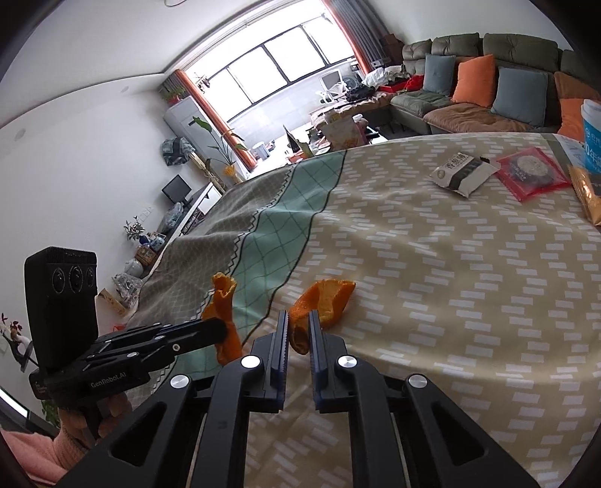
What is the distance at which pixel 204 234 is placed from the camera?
337mm

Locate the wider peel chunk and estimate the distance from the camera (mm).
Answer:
(325, 301), 146 mm

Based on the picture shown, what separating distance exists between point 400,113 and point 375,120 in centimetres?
34.2

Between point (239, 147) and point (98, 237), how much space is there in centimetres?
249.1

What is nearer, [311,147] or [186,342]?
[186,342]

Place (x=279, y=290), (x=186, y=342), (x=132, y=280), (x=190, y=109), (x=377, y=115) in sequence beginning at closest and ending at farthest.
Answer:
1. (x=186, y=342)
2. (x=279, y=290)
3. (x=132, y=280)
4. (x=377, y=115)
5. (x=190, y=109)

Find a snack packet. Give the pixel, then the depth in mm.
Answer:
(463, 173), 151 mm

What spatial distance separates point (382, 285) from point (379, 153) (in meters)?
0.179

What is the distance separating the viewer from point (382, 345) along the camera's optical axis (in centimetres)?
11.8

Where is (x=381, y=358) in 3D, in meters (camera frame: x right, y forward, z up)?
(0.045, 0.108, -0.053)

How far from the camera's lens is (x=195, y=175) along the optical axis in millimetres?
3022

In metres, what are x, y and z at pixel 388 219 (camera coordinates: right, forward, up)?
(0.077, 0.183, 0.034)

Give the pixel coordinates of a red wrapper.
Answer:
[531, 172]

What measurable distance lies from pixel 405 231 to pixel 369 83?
2874 millimetres

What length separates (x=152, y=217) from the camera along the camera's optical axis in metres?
2.143

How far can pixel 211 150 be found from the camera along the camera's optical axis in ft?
9.669

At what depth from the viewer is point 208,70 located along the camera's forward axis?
3.244 metres

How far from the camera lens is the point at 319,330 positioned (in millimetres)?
100

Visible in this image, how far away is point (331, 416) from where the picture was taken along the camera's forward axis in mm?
103

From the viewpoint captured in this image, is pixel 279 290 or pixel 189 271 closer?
pixel 279 290
